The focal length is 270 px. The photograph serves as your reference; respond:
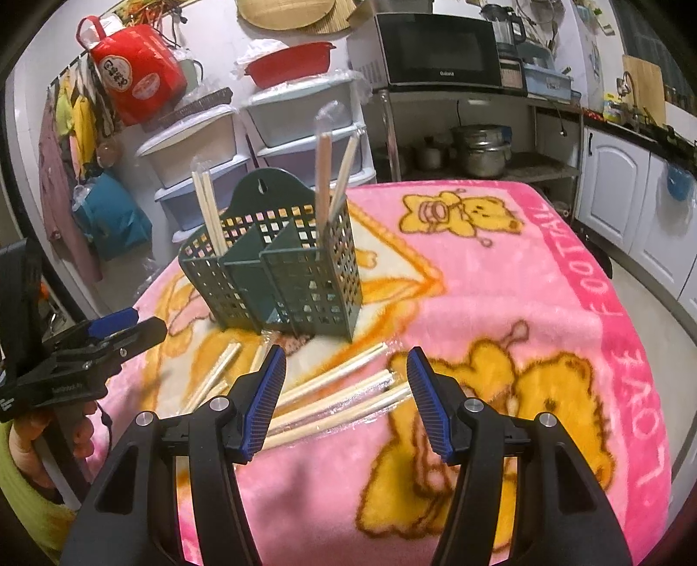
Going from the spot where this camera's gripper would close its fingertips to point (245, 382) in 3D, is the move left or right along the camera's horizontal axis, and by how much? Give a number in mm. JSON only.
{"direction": "left", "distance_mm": 40}

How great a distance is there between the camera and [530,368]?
0.188m

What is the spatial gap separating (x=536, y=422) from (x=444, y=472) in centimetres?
12.0

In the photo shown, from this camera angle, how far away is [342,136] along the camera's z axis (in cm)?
69.3

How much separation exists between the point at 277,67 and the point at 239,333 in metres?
0.738

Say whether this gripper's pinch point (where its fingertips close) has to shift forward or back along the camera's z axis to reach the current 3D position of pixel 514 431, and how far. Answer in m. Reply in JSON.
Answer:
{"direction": "back", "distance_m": 0.064}

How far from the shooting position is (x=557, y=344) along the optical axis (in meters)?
0.192

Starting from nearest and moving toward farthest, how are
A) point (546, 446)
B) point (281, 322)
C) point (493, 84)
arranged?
point (546, 446)
point (281, 322)
point (493, 84)

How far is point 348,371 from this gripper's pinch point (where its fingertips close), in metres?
0.108

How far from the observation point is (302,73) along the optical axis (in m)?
0.596

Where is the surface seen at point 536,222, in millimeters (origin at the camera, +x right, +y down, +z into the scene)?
(316, -105, 352)

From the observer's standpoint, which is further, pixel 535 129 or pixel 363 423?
pixel 535 129

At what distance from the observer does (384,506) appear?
0.136 m

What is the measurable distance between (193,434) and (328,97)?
31.51 inches

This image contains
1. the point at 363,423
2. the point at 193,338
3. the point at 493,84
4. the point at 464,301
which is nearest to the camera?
the point at 363,423

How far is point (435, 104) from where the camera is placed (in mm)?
993

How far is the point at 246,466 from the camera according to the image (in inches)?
6.84

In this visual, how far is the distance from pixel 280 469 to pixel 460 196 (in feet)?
1.689

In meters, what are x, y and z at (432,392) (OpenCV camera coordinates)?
(0.031, 0.038, 0.088)

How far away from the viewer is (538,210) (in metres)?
0.381

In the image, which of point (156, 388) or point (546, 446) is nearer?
point (546, 446)

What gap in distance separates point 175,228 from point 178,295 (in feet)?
1.733

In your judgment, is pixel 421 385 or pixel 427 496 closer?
pixel 421 385

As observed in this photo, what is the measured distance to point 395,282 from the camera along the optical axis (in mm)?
314

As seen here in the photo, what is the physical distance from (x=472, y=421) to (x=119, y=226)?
1.212 m

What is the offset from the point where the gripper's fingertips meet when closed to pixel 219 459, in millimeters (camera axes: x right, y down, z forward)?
(-35, 10, -74)

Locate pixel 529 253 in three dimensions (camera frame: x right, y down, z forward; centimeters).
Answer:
(24.9, -4.4, 30.1)
